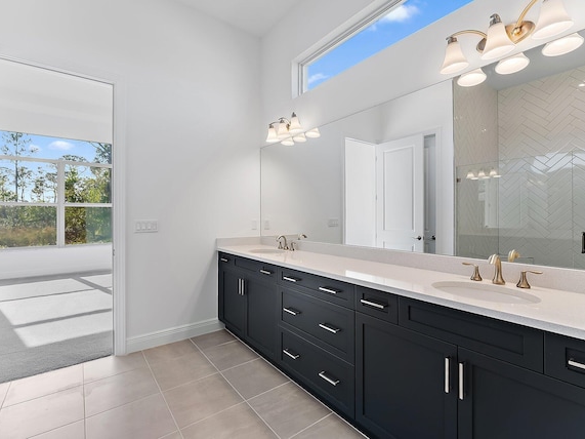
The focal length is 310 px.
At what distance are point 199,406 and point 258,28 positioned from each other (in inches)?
138

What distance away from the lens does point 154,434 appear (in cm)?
167

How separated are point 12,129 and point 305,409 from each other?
6580 millimetres

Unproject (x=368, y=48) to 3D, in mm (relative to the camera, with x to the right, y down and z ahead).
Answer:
(586, -1322, 2380)

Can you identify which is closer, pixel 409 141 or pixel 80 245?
pixel 409 141

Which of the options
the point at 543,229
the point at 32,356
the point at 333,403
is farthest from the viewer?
the point at 32,356

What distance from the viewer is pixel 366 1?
2.26 metres

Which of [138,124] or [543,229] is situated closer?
[543,229]

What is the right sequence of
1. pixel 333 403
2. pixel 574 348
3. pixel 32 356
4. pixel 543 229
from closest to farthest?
1. pixel 574 348
2. pixel 543 229
3. pixel 333 403
4. pixel 32 356

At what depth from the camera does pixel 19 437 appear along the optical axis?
1641 mm

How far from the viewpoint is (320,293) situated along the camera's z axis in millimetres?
1895

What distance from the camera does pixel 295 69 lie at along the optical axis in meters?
3.02

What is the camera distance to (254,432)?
1.69m

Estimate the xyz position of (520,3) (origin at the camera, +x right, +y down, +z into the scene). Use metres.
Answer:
(1.13, -1.07, 1.53)

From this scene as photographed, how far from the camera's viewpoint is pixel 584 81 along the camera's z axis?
1.34m

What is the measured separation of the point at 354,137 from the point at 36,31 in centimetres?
250

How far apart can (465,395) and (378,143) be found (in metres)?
1.63

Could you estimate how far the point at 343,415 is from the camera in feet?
5.81

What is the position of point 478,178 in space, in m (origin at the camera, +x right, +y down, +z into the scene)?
(1.04, -0.23, 1.72)

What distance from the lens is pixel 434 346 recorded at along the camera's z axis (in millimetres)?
1296

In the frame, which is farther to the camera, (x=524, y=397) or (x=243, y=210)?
(x=243, y=210)

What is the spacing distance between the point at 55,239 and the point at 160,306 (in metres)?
4.55

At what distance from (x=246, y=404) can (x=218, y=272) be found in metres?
1.45
